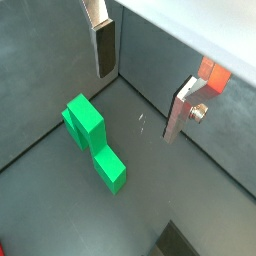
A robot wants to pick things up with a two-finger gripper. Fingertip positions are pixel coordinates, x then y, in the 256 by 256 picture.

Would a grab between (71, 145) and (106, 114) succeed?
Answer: Yes

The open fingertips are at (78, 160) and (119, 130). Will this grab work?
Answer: Yes

